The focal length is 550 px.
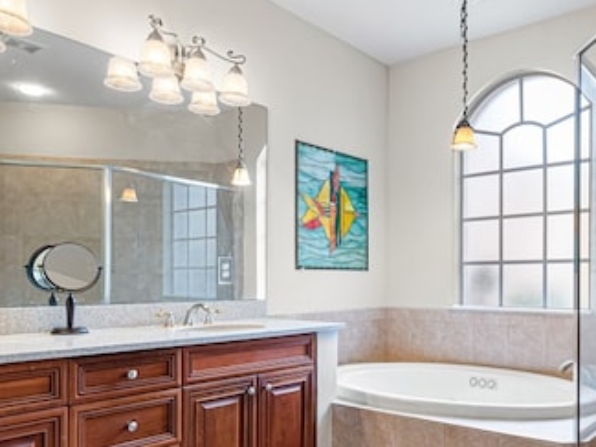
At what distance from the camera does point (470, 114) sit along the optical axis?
3492mm

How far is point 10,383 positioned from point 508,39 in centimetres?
309

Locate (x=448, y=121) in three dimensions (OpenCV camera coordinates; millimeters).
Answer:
(1005, -672, 3521)

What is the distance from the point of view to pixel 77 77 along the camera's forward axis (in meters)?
2.38

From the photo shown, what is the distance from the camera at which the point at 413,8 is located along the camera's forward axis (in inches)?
120

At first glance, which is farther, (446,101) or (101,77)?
(446,101)

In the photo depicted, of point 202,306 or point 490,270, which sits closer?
point 202,306

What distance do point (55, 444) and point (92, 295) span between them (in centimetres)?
73

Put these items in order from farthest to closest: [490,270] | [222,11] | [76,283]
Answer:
[490,270], [222,11], [76,283]

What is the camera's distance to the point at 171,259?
2.61 meters

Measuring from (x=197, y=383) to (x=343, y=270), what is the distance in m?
1.56

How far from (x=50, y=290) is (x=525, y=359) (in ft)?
8.07

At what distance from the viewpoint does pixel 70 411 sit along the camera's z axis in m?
1.77

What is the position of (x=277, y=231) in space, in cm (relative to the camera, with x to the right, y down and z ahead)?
(-9, 5, 307)

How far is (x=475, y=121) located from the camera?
353 cm

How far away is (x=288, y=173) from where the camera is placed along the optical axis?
3.15 m

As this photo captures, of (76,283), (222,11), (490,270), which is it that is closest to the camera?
(76,283)

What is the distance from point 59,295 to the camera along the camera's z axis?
227cm

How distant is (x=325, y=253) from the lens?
3.34 meters

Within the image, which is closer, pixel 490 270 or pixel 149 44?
pixel 149 44

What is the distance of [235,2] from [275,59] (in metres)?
0.35

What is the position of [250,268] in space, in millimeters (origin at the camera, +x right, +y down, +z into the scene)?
(-231, 238, 2911)

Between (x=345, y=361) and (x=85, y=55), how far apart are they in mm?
2158
